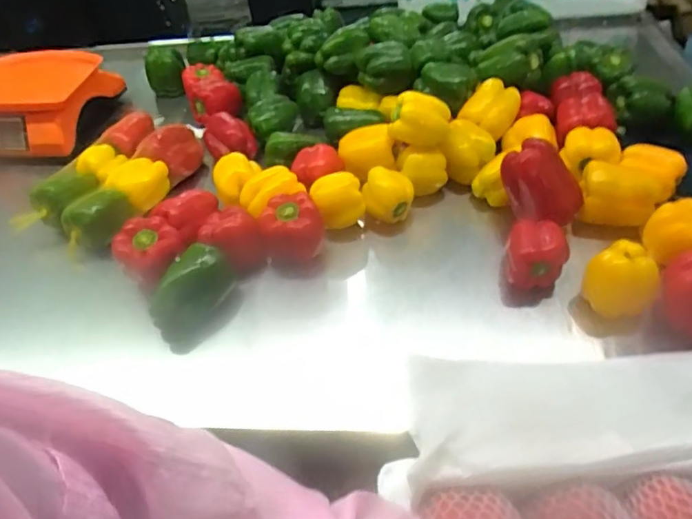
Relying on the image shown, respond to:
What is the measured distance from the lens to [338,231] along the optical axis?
828mm

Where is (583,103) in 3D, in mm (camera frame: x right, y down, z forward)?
(376, -248, 867)

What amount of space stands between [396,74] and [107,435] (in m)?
0.818

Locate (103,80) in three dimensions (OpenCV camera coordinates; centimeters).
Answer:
(-49.8, -36.6, 109.4)

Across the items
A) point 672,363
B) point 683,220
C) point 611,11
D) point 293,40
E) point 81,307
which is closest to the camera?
point 672,363

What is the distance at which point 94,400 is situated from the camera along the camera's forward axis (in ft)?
0.855

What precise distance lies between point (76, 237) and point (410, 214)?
519 mm

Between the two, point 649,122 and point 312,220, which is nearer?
point 312,220

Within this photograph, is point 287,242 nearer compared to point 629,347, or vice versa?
point 629,347

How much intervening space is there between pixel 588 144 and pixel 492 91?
18.0 cm

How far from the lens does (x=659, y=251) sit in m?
0.709

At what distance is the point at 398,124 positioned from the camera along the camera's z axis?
820mm

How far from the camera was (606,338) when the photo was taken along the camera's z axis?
66.5 cm

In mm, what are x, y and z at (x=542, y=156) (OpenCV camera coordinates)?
(270, -142, 754)

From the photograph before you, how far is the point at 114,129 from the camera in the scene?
3.059ft

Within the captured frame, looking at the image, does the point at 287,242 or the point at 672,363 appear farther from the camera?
the point at 287,242

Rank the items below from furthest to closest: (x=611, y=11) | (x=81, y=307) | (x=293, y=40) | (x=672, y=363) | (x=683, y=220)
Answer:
1. (x=611, y=11)
2. (x=293, y=40)
3. (x=81, y=307)
4. (x=683, y=220)
5. (x=672, y=363)

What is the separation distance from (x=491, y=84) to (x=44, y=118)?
0.789 meters

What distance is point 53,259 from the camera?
88.2cm

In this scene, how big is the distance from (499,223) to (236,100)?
572 millimetres

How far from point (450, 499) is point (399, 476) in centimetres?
5.2

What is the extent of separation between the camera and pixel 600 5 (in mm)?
1250

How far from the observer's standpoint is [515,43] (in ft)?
2.953
